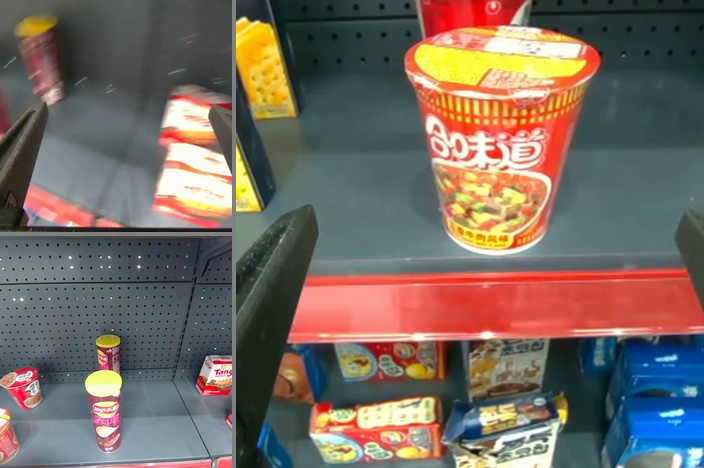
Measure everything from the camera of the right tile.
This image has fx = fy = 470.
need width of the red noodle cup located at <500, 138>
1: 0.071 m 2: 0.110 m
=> 1: 0.071 m
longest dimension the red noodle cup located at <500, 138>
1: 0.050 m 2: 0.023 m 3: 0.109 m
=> 3: 0.109 m
